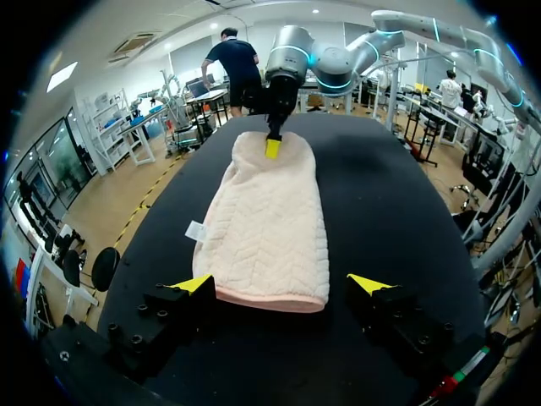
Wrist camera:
[INFO] the small white tag at pixel column 197, row 231 z-depth: 11 in
[INFO] the surface at column 396, row 96 depth estimate: 59 in
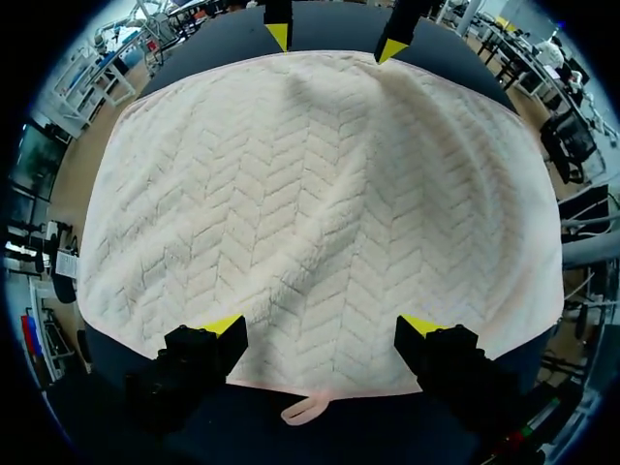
[INFO] the towel at pixel column 320, row 194 z-depth: 6 in
[INFO] the surface at column 326, row 263 depth estimate: 5 in
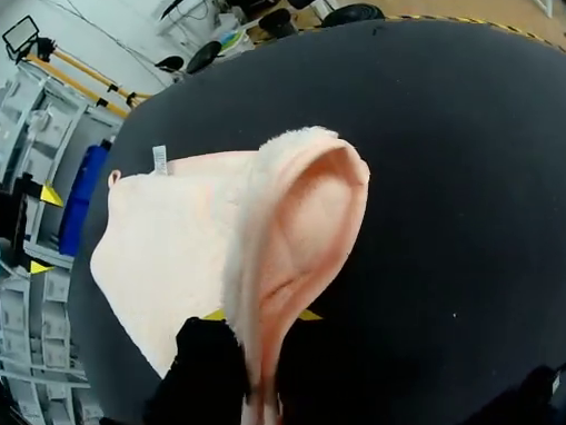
[INFO] the surface at column 239, row 98 z-depth: 10 in
[INFO] the surface at column 393, row 79 depth estimate: 6 in
